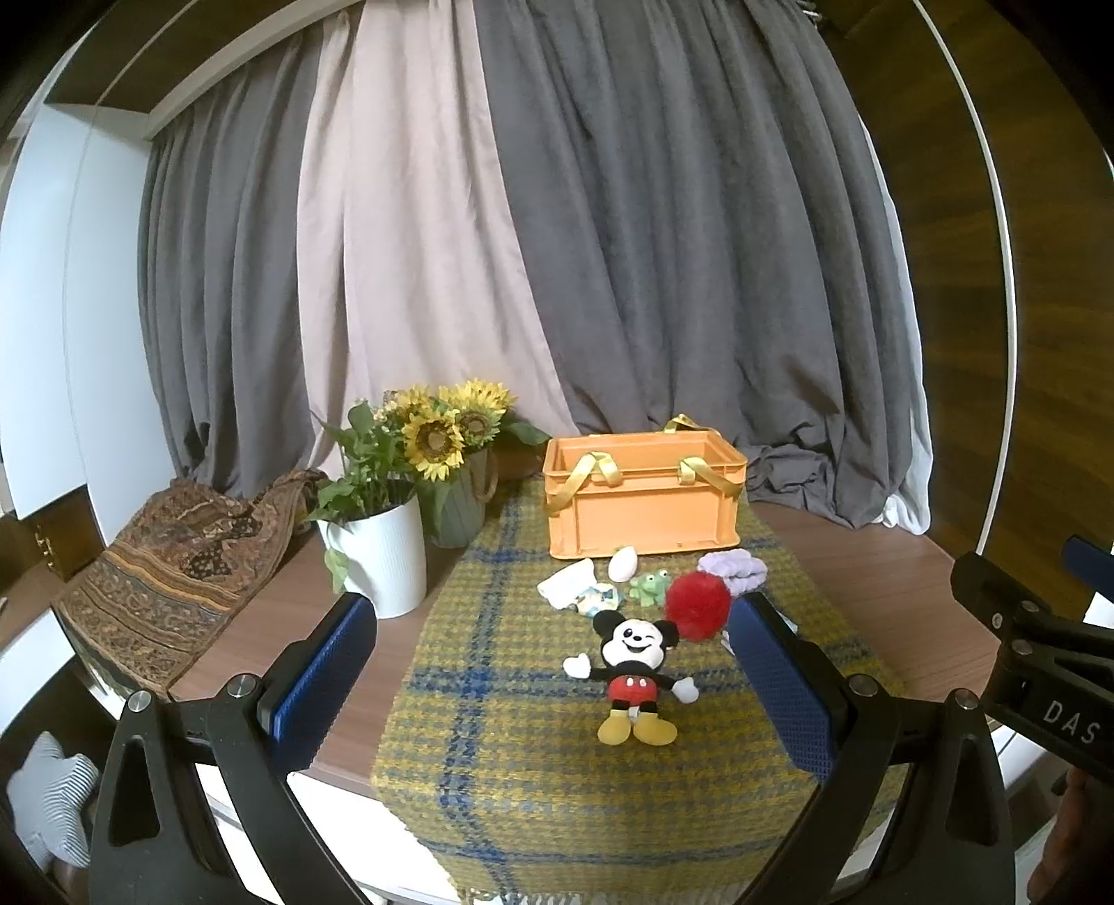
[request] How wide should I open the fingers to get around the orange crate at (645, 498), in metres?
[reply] ~0.286 m
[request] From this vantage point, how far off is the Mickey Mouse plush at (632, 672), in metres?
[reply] ~0.356 m
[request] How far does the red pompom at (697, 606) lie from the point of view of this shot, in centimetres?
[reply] ~41.6 cm
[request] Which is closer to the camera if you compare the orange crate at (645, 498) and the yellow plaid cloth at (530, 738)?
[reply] the yellow plaid cloth
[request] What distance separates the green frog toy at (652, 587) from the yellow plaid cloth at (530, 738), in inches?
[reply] ~9.3 in
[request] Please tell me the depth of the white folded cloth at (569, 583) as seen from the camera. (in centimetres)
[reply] ~52.5 cm
